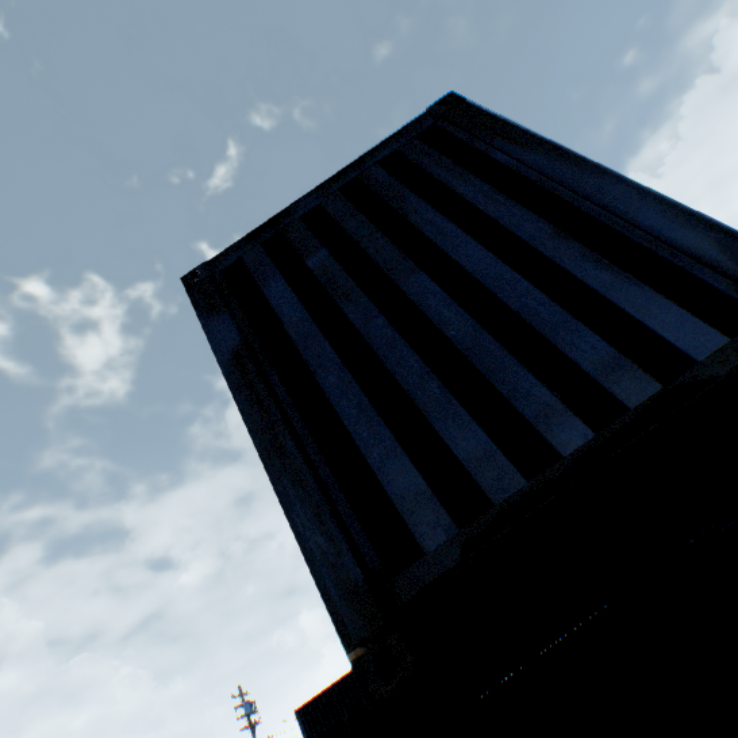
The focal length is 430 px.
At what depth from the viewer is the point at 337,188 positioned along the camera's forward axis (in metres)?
3.31

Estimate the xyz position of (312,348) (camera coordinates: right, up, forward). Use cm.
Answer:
(-35, 12, 261)

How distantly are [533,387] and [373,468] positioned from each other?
86 centimetres

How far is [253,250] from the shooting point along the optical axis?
10.7 feet

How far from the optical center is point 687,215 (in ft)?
7.47

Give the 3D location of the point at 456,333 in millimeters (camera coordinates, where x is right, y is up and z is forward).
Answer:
(467, 192, 2362)

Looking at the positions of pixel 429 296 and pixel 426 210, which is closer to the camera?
pixel 429 296

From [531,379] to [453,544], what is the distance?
86cm

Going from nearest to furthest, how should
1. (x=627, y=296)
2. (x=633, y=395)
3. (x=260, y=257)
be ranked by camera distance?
(x=633, y=395)
(x=627, y=296)
(x=260, y=257)

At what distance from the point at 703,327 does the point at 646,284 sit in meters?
0.32

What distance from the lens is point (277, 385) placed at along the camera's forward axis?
8.37 ft

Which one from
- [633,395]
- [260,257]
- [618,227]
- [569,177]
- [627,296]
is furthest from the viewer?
[260,257]

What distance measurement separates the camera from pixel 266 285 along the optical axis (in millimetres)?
3011

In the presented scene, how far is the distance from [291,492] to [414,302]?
4.17 feet

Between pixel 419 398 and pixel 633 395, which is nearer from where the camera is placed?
pixel 633 395

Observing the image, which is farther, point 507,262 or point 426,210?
point 426,210

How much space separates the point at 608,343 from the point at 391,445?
3.74 ft

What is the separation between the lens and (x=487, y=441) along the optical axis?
79.8 inches

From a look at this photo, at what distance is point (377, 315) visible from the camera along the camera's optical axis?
2.59 m

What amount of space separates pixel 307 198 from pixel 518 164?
154 cm

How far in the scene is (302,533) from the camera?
2.05 m

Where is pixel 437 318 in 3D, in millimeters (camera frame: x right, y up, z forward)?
(378, 283, 2445)

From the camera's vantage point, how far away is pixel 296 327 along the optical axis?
2732 mm
